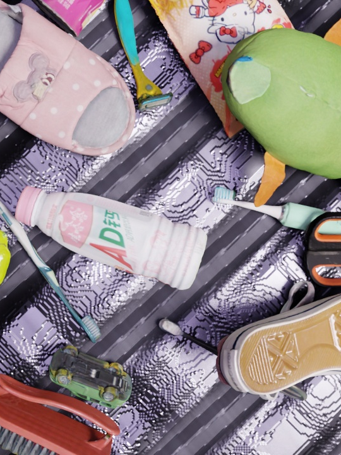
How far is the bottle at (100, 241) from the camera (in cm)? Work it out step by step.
Opposite edges: (17, 200), (200, 262)
True size across the line of sight ~ 20.2 cm
Apparent size = sqrt((200 - 17)**2 + (262 - 200)**2) = 193 px
Focal length ~ 580 px
Distance from the camera = focal length * true size / apparent size = 580 * 20.2 / 193 = 60.7 cm
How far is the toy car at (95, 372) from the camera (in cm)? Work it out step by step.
Opposite edges: (50, 363), (131, 394)
True size across the line of sight ~ 9.2 cm
Apparent size = sqrt((131 - 50)**2 + (394 - 363)**2) = 87 px
Distance from the camera = focal length * true size / apparent size = 580 * 9.2 / 87 = 61.3 cm
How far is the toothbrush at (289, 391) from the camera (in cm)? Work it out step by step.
Opposite edges: (158, 321), (306, 398)
True size across the line of sight ~ 18.1 cm
Apparent size = sqrt((306 - 158)**2 + (398 - 321)**2) = 167 px
Distance from the camera = focal length * true size / apparent size = 580 * 18.1 / 167 = 62.9 cm
